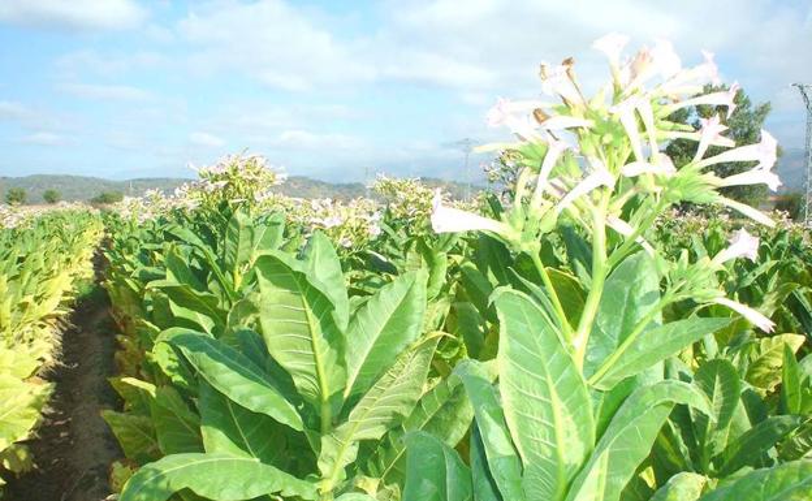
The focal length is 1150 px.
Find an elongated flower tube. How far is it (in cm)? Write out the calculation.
Position in the image: (748, 154)
Opposite edges: (696, 164), (777, 148)
Span in pixels = sqrt((777 - 696)^2 + (164 - 148)^2) = 83 px
Actual span ≈ 5.5 cm
Depth = focal length * actual span / span in pixels = 1150 * 5.5 / 83 = 76.2 cm
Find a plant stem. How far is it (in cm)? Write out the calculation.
Position in the image: (596, 280)
Opposite edges: (579, 367), (607, 191)
Span in pixels = sqrt((607 - 579)^2 + (367 - 191)^2) = 178 px
Actual span ≈ 11.9 cm
Depth = focal length * actual span / span in pixels = 1150 * 11.9 / 178 = 76.9 cm
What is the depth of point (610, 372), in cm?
75.4
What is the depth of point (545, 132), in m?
0.76
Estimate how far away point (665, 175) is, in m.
0.76
